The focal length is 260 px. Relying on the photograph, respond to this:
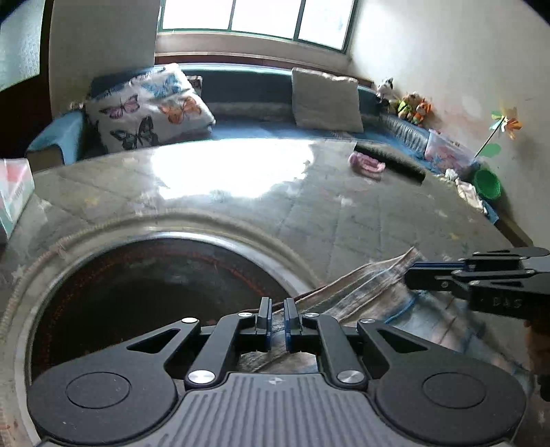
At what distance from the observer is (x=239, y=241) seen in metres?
0.25

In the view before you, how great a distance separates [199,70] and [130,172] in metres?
1.45

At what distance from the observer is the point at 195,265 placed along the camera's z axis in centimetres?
21.8

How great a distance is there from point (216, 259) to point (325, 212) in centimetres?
15.1

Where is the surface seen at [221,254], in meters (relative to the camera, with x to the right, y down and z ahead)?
(-0.052, 0.011, 0.233)

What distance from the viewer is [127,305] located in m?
0.18

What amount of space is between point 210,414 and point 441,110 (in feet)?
7.66

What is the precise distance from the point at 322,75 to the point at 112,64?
4.887 feet

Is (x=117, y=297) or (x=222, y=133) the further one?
(x=222, y=133)

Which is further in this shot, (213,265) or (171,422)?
(213,265)

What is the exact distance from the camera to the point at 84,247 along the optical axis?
0.20 m

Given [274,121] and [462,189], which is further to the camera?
[274,121]

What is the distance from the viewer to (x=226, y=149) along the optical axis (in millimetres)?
404

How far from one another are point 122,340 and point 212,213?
0.538 feet

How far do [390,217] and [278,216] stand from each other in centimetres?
16.4

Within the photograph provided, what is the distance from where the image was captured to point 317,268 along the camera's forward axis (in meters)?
0.24

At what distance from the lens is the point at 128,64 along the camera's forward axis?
1.15m

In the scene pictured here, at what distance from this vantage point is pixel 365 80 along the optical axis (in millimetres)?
2131

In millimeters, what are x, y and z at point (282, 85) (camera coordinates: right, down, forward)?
(32, -1132, 1604)

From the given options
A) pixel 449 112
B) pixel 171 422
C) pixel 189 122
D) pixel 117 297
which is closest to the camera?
pixel 171 422

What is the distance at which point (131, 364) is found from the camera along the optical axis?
60mm

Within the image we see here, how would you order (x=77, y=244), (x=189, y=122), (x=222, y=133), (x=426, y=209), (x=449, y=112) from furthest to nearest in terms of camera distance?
(x=449, y=112) > (x=222, y=133) > (x=189, y=122) > (x=426, y=209) > (x=77, y=244)

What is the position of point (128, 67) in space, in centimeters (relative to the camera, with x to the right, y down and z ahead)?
(-97.9, -114.0, 116.4)
